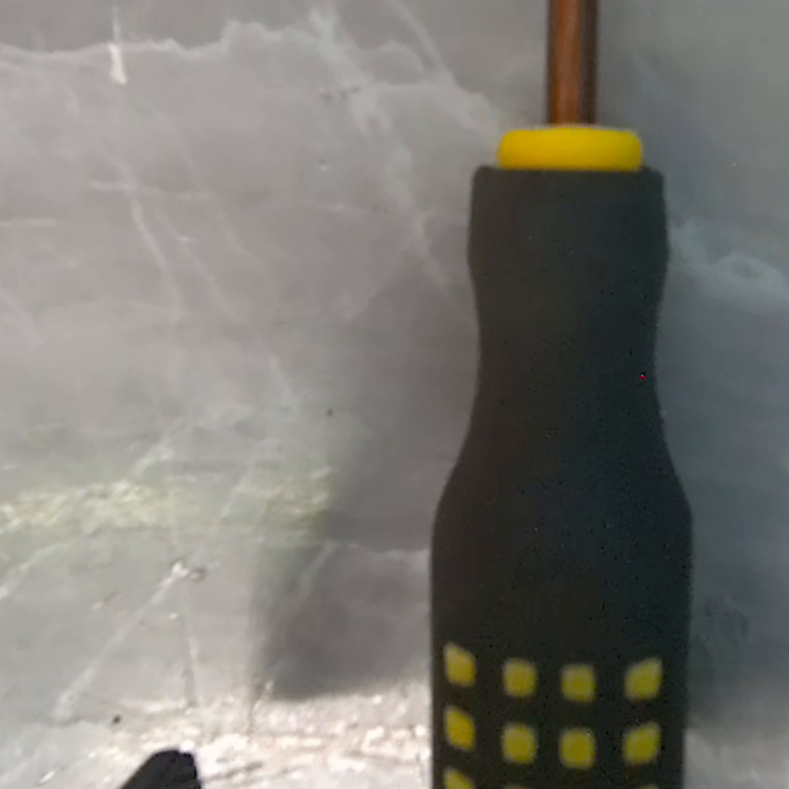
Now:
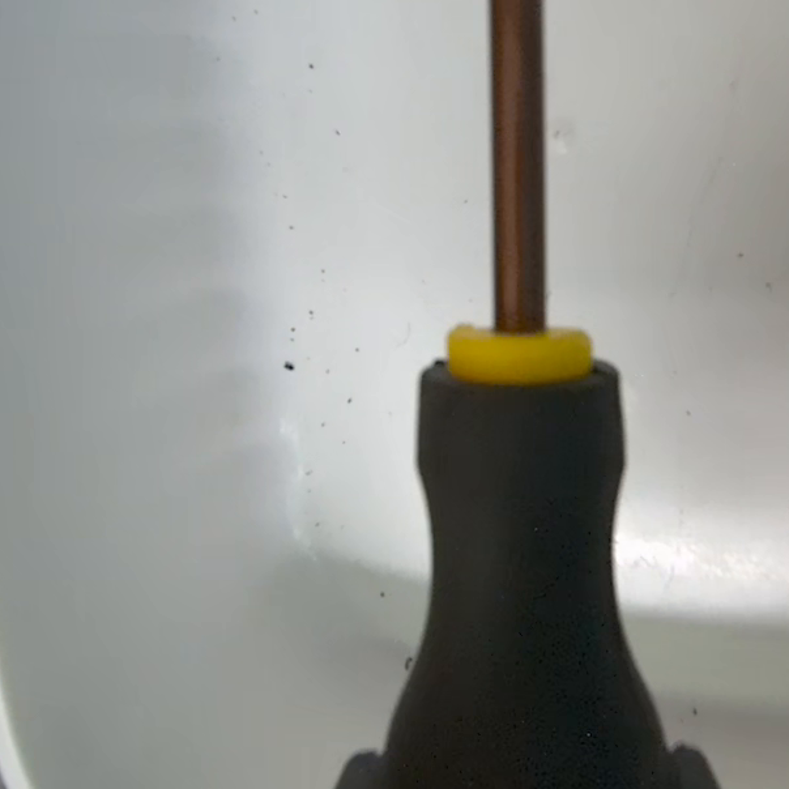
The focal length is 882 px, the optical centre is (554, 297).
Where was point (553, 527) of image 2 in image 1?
moved
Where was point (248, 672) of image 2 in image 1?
out of view
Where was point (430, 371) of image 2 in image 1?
moved
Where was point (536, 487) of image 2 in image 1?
moved
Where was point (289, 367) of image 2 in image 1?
out of view
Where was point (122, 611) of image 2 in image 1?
out of view
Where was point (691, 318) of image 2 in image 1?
out of view
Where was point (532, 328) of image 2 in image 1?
moved
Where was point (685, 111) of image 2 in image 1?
out of view
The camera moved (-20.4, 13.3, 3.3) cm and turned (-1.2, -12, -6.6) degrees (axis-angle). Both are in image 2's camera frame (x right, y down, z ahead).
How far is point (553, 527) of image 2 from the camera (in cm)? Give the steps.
Same point in image 1: it moved, so can't triangulate
Depth ≈ 7.4 cm
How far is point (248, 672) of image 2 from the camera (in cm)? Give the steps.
Same point in image 1: out of view, so can't triangulate
Depth ≈ 17.5 cm
